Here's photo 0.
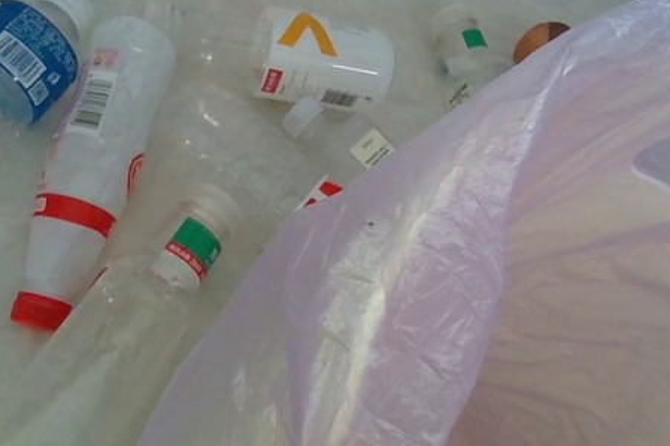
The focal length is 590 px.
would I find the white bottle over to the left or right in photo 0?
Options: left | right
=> left
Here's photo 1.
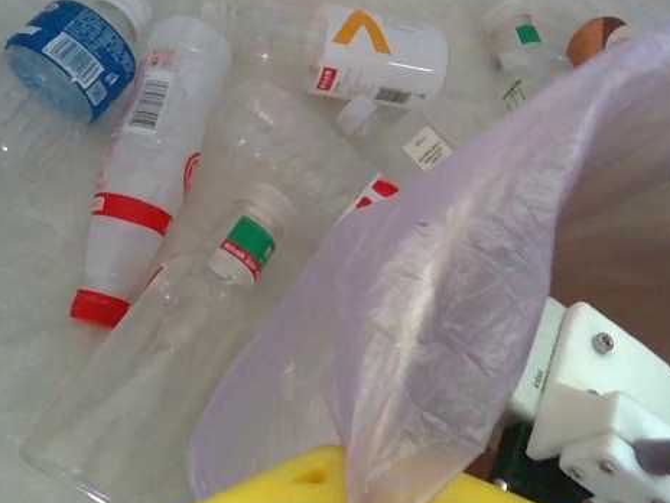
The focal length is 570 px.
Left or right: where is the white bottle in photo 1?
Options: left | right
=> left
